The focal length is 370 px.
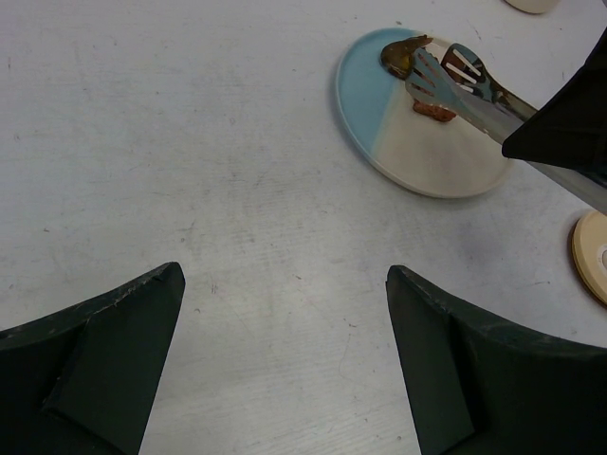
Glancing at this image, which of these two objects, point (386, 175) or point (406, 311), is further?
point (386, 175)

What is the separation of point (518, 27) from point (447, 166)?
286 mm

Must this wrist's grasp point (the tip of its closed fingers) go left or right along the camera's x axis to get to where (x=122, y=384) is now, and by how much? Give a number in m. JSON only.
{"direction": "left", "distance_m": 0.042}

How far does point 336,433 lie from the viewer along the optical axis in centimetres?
26.4

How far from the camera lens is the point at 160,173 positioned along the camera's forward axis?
30.1 centimetres

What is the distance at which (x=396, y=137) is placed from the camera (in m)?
0.364

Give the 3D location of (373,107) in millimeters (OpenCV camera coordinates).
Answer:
(77, -123, 370)

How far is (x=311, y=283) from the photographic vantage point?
0.981ft

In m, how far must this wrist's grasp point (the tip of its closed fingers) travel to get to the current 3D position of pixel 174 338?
0.150

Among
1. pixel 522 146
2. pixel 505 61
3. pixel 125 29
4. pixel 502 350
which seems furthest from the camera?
pixel 505 61

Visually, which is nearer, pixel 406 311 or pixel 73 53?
pixel 406 311

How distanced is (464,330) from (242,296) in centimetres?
21.8

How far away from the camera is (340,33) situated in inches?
16.01

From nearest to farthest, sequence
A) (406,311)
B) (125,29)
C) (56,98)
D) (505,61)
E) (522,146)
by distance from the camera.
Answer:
(406,311), (522,146), (56,98), (125,29), (505,61)

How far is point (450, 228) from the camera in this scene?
351 mm

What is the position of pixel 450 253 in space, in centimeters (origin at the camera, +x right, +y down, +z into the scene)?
(14.1, 2.1, 34.1)

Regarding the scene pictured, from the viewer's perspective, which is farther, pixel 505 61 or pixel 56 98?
pixel 505 61

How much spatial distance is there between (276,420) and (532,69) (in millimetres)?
506

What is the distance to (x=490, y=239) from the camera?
35.8 centimetres

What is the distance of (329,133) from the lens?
35.6 centimetres

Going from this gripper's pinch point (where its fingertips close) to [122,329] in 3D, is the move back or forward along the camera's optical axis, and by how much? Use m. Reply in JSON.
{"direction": "back", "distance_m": 0.048}

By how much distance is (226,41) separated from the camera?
1.195ft

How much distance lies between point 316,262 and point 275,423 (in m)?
0.123

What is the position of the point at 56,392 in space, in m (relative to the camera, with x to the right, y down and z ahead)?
(-0.048, 0.032, 0.074)

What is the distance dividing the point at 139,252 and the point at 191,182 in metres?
0.070

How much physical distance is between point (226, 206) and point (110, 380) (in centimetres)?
21.9

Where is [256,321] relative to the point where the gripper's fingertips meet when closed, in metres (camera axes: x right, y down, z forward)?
(-0.024, 0.051, 0.129)
